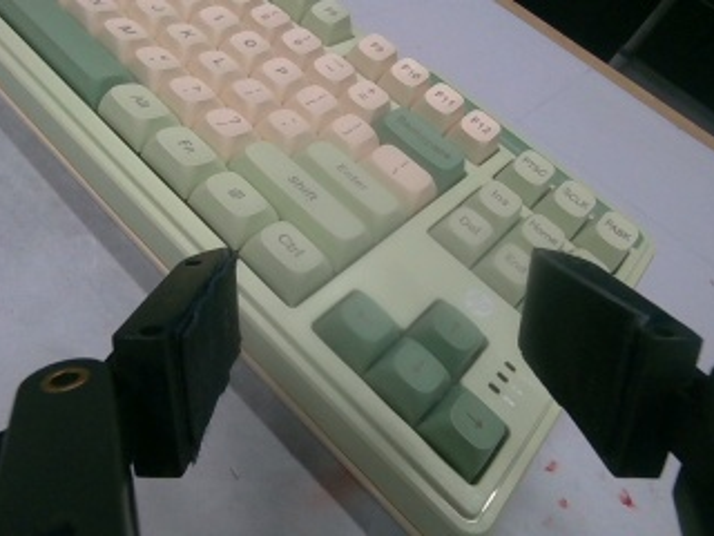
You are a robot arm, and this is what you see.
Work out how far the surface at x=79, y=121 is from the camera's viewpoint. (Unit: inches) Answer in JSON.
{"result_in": 5.9}

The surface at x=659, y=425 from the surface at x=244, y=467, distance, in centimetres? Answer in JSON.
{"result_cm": 9.6}

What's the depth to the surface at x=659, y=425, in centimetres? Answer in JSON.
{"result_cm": 7.3}

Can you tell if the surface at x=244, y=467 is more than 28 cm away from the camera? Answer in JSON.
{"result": false}

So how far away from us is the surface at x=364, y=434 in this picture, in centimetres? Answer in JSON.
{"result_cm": 12.1}

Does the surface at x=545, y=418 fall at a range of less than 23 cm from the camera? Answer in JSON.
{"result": true}

